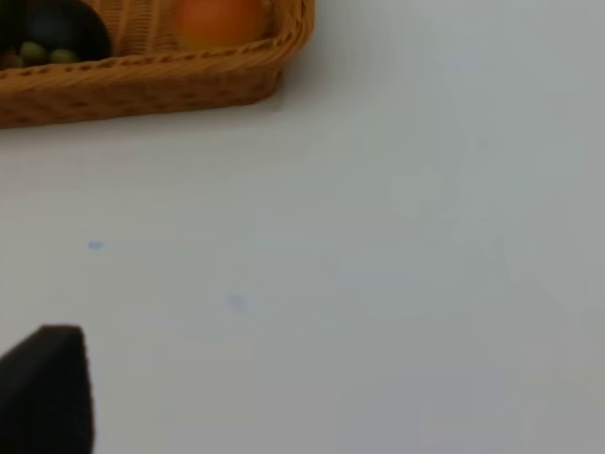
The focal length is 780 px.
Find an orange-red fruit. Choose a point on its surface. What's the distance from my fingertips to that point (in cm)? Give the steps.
Where the fingertips would meet: at (365, 361), depth ≈ 12.0 cm
Orange-red fruit: at (221, 13), depth ≈ 54.1 cm
Ahead = object depth - fingertip depth = 54.1 - 12.0 = 42.1 cm
Right of the fingertips ≈ -8.3 cm
Down from the fingertips ≈ -13.1 cm
Total distance = sqrt(ahead^2 + right^2 + down^2) = sqrt(42.1^2 + (-8.3)^2 + (-13.1)^2) = 44.9 cm
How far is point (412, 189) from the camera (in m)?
0.490
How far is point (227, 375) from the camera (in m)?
0.411
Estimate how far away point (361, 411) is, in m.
0.392
